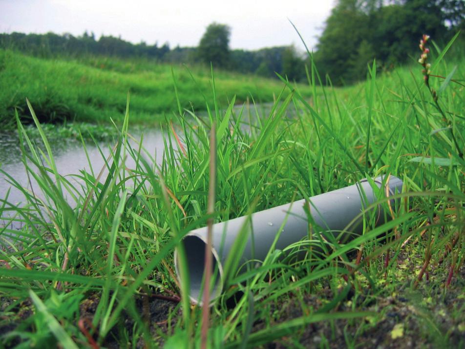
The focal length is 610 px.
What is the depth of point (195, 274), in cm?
54.4
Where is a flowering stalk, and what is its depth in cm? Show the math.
Position in the image: (426, 65)
Endpoints: (423, 34), (434, 101)
Apparent size = sqrt((434 - 423)^2 + (101 - 34)^2) = 68 px
Physical size ≈ 5.4 cm
Depth = focal length * physical size / apparent size = 610 * 5.4 / 68 = 48.4 cm
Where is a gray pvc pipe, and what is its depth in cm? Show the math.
Position in the image: (291, 232)
Endpoints: (176, 267), (401, 185)
Apparent size = sqrt((401 - 176)^2 + (267 - 185)^2) = 239 px
Physical size ≈ 21.1 cm
Depth = focal length * physical size / apparent size = 610 * 21.1 / 239 = 53.9 cm
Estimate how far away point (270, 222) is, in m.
0.524
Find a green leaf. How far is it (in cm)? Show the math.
Position in the image: (434, 161)
Endpoints: (409, 160), (458, 163)
Apparent size = sqrt((458 - 409)^2 + (163 - 160)^2) = 49 px
Physical size ≈ 4.4 cm
Depth = focal length * physical size / apparent size = 610 * 4.4 / 49 = 54.8 cm
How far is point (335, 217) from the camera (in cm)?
57.1
